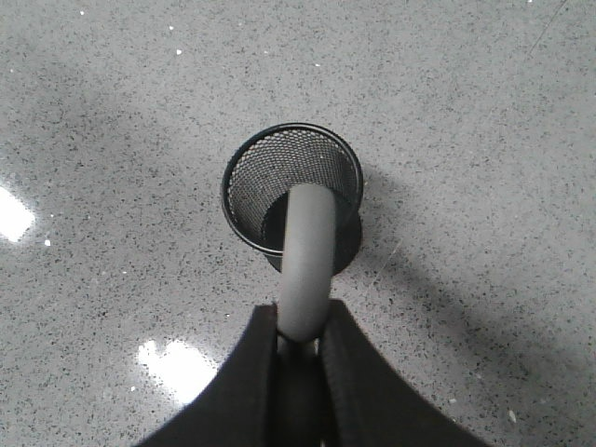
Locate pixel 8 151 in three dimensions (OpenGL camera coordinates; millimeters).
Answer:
(-279, 60, -439)

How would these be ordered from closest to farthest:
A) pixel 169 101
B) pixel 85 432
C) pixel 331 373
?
pixel 331 373
pixel 85 432
pixel 169 101

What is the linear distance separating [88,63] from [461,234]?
0.392 m

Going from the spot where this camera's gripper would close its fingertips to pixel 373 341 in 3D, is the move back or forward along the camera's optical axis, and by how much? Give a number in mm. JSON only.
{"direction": "forward", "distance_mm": 216}

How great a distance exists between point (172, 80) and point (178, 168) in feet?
0.312

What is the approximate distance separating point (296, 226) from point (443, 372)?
10.65 inches

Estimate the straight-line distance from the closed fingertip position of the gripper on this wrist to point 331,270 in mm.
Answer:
32

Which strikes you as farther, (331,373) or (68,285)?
(68,285)

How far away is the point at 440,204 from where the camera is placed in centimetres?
36.1

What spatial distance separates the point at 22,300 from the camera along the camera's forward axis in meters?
0.383

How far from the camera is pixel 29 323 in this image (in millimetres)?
375

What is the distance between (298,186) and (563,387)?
0.297 meters

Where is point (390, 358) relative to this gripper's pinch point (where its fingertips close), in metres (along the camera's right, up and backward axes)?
(0.063, -0.071, -0.210)

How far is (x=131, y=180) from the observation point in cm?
40.8

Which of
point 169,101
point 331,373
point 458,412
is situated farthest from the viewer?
point 169,101

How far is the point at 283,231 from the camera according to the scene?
368 millimetres

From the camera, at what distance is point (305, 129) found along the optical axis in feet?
0.964

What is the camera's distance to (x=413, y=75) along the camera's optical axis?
0.406 m

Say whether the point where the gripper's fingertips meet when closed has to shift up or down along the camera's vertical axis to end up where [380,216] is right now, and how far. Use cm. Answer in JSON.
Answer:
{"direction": "up", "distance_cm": 3.0}

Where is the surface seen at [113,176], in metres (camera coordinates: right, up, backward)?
(-0.169, 0.034, -0.412)

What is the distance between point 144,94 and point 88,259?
0.164 meters

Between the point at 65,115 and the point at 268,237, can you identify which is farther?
the point at 65,115

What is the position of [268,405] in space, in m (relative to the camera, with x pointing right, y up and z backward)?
(-0.005, -0.032, -0.076)

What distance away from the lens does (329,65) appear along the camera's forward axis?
1.384 feet

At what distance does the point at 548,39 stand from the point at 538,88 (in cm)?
5.1

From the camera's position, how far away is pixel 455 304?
334 mm

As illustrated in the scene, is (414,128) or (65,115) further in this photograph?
(65,115)
